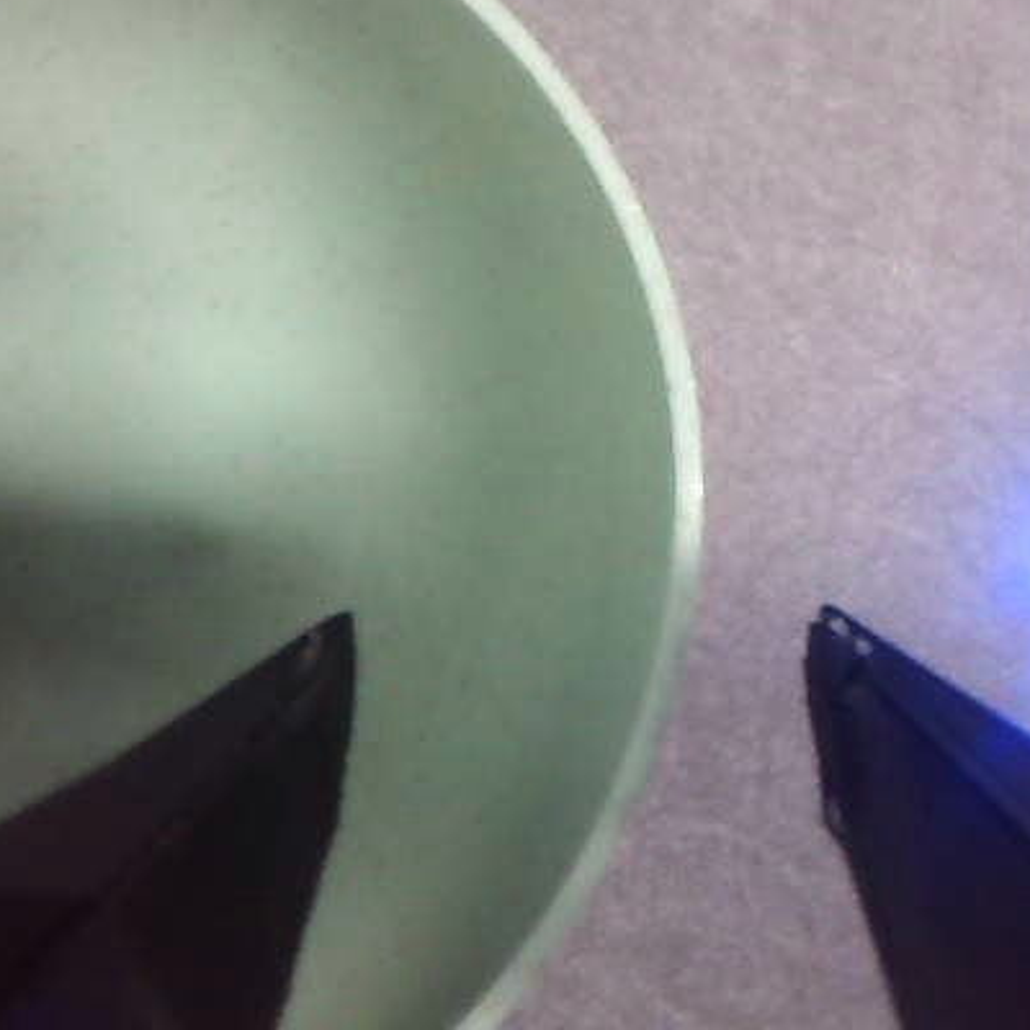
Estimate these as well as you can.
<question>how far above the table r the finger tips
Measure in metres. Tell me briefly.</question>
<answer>The tool tip's height over the table is 0.112 m.</answer>
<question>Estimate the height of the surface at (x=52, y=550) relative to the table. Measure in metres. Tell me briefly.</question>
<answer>Relative to the table, the height of the surface at (x=52, y=550) is 0.025 m.</answer>
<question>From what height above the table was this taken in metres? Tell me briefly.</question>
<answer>The lens's height over the table is 0.246 m.</answer>
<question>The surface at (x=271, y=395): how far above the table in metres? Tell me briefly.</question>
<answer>Relative to the table, the height of the surface at (x=271, y=395) is 0.040 m.</answer>
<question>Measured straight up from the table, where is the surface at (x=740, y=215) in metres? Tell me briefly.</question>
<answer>The surface at (x=740, y=215) is 0.000 m above the table.</answer>
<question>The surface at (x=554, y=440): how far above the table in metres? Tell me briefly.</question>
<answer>Relative to the table, the height of the surface at (x=554, y=440) is 0.087 m.</answer>
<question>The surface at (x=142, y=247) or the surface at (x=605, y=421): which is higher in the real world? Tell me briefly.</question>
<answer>The one that's higher is the surface at (x=605, y=421).</answer>
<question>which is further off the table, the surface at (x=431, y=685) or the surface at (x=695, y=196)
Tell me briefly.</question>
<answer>Of the surface at (x=431, y=685) and the surface at (x=695, y=196), the surface at (x=431, y=685) is higher.</answer>
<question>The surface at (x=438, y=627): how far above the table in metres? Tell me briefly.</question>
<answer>Relative to the table, the height of the surface at (x=438, y=627) is 0.062 m.</answer>
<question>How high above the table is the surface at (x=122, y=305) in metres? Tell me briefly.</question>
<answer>The surface at (x=122, y=305) is 0.042 m above the table.</answer>
